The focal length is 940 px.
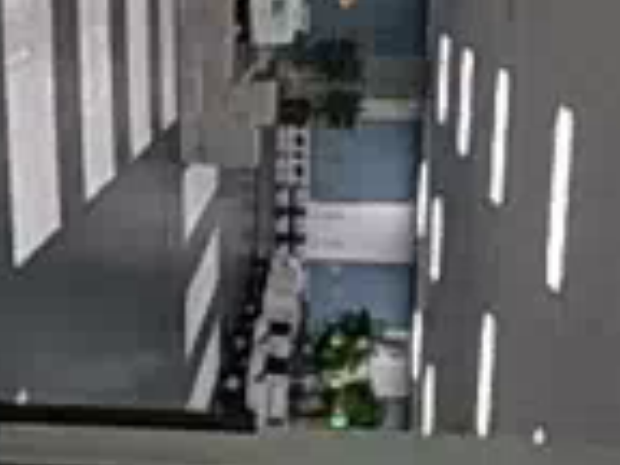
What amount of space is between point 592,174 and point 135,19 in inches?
113.44

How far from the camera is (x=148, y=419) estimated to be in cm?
280.5

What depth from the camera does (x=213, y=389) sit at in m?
8.77

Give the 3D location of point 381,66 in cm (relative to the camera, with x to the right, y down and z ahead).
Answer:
(96.5, -234.6, 1315.9)

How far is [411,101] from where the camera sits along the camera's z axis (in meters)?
13.27

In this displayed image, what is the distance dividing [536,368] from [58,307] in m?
4.34

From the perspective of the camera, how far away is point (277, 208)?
44.398 ft

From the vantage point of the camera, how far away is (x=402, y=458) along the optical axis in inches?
120.17

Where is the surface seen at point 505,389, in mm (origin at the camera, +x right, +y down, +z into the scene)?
(1599, 1293, 8089)

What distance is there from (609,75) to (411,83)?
25.623 feet

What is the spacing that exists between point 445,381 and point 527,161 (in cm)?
424.9

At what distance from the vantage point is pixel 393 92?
13.24 meters

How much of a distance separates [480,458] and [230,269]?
7.38 m

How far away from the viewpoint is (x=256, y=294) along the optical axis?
11480 mm

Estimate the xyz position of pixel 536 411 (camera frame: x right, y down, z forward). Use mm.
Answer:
(1611, 1283, 7077)

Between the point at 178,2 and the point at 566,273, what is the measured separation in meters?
3.17

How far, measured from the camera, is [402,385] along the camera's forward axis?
539.05 inches

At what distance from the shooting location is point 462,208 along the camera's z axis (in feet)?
34.79
